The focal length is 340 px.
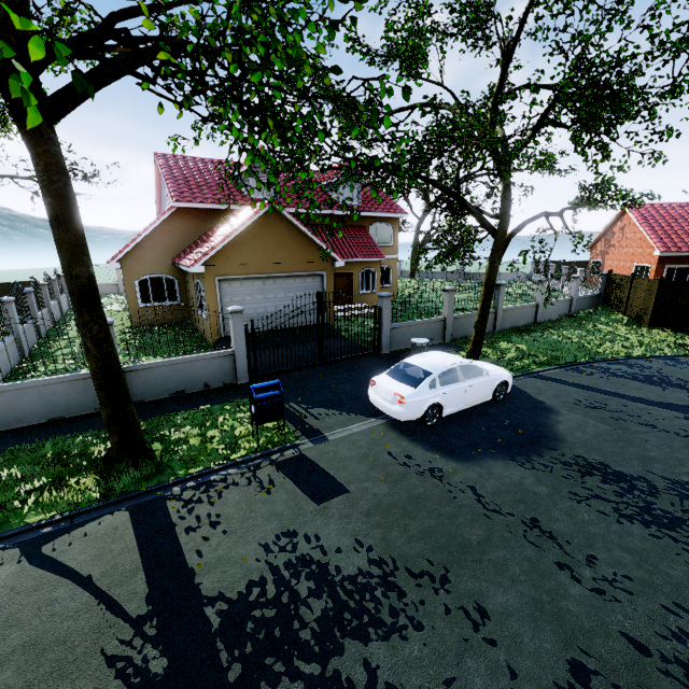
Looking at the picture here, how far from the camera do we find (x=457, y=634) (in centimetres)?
409

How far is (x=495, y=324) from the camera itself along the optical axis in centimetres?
1780

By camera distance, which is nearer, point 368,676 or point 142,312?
point 368,676

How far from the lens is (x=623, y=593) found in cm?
456

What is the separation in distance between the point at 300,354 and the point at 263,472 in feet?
23.5

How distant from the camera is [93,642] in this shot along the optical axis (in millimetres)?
4023

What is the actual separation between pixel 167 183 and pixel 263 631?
67.6ft

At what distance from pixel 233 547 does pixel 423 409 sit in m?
5.02

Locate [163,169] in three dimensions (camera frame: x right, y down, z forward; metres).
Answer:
(-10.26, -9.89, 19.48)

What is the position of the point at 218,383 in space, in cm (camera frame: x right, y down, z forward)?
(-402, 125, 1095)

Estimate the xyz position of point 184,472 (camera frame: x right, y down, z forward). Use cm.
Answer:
(-328, 262, 706)

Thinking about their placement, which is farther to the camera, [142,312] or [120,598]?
[142,312]

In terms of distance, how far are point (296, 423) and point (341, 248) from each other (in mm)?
15364

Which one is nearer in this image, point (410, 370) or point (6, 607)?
point (6, 607)

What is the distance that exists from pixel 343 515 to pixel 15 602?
452 cm

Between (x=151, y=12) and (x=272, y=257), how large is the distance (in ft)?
33.4

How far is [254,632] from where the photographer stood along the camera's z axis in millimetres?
4109

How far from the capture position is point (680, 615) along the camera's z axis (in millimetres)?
4293

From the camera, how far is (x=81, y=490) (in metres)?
6.21

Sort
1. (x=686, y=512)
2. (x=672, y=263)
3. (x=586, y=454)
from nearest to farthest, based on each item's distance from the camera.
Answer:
(x=686, y=512) < (x=586, y=454) < (x=672, y=263)

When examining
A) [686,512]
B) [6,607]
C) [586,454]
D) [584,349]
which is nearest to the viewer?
[6,607]

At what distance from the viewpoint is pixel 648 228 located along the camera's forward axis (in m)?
22.9

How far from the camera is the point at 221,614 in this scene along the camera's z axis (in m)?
4.32
